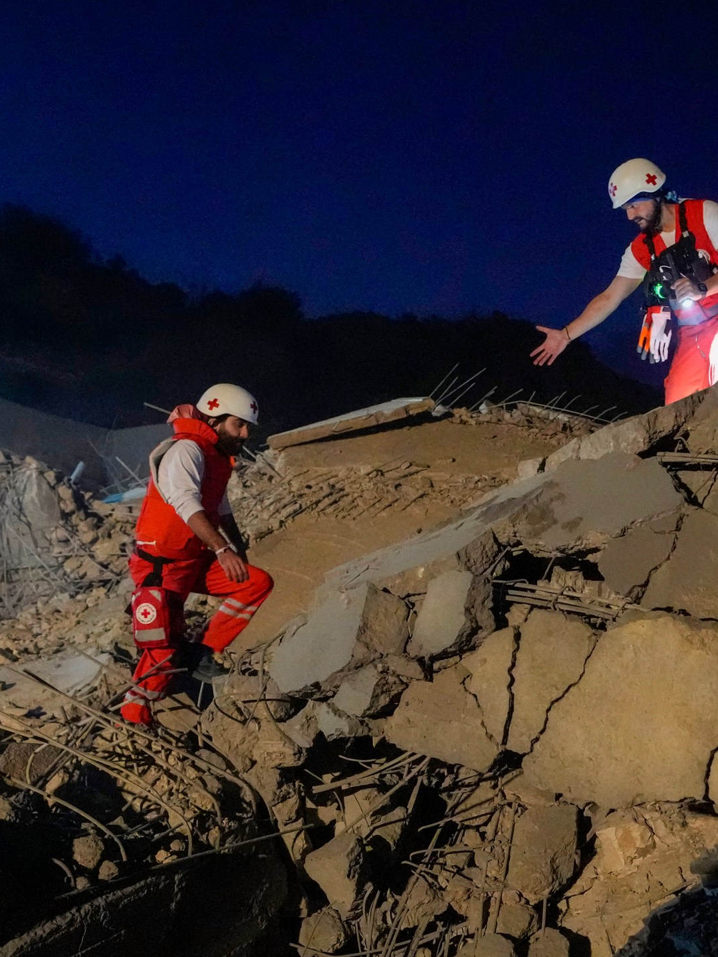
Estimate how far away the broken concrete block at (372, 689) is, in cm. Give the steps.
Endpoints: (387, 667), (348, 715)
True size ≈ 24.0 cm
Size in pixels = √((387 − 348)² + (715 − 667)²) = 62 px
Focal length ≈ 880 px
Depth = focal length × true size ÷ size in pixels = 880 × 24.0 ÷ 62 = 340.6 cm
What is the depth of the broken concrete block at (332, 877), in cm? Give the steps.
Endpoints: (347, 832), (347, 914)
True size ≈ 31.1 cm
Size in pixels = 914 − 832 = 82 px
Depth = focal length × true size ÷ size in pixels = 880 × 31.1 ÷ 82 = 333.8 cm
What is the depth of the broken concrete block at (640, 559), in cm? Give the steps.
Endpoints: (673, 513), (614, 591)
True size ≈ 33.4 cm
Size in pixels = √((673 − 614)² + (591 − 513)²) = 98 px
Depth = focal length × true size ÷ size in pixels = 880 × 33.4 ÷ 98 = 299.9 cm
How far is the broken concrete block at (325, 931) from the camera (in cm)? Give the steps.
Endpoints: (327, 905), (327, 953)
True size ≈ 18.2 cm
Size in pixels = 953 − 905 = 48 px
Depth = focal length × true size ÷ size in pixels = 880 × 18.2 ÷ 48 = 333.7 cm
